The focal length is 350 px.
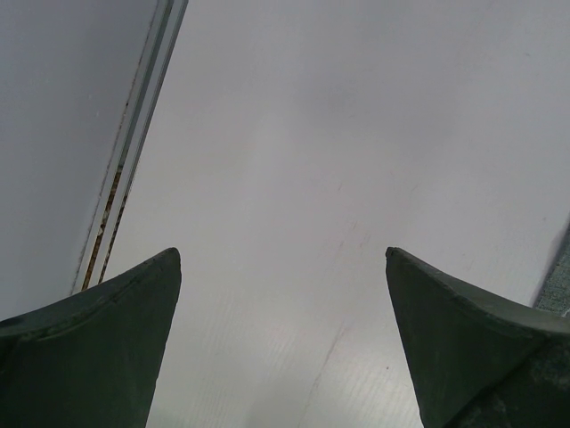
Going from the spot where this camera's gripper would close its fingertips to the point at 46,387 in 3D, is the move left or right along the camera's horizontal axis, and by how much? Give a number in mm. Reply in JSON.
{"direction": "left", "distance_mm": 45}

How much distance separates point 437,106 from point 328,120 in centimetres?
8.3

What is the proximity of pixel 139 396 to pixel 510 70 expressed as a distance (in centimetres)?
30.0

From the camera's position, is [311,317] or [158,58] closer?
[311,317]

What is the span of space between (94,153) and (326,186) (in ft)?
0.813

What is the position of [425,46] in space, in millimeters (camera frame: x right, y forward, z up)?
(105, 262, 128)

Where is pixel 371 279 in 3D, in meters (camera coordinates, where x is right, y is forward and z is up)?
(0.067, 0.277, -0.052)

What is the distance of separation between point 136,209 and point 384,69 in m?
0.248

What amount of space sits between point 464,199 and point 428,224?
1.25 inches

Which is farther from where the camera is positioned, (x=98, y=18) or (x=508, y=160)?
(x=98, y=18)

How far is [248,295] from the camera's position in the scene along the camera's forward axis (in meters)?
0.301

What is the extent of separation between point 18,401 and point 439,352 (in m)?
0.099

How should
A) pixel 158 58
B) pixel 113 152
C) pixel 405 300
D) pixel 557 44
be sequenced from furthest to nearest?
pixel 113 152 > pixel 158 58 > pixel 557 44 > pixel 405 300

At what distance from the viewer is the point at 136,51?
359 millimetres

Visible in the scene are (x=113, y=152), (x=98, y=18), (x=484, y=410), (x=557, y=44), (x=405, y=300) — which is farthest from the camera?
(x=113, y=152)

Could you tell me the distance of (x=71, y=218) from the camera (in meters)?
0.362

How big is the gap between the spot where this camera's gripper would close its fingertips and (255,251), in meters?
0.152

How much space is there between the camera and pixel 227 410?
31.0cm

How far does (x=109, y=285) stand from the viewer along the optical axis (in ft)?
0.334

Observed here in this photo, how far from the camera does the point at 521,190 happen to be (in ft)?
0.822

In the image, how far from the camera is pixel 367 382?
281 mm

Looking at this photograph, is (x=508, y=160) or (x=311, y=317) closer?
(x=508, y=160)

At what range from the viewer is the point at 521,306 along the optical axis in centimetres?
8.6

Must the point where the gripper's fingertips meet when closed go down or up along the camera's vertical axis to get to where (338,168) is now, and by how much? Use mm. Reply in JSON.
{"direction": "up", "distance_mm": 55}

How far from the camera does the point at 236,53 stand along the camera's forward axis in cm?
29.5

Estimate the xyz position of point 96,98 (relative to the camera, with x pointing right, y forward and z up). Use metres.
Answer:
(-0.186, 0.335, 0.113)

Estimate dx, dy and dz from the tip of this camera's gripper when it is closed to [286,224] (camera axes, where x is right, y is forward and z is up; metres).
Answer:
(0.001, 0.142, 0.011)
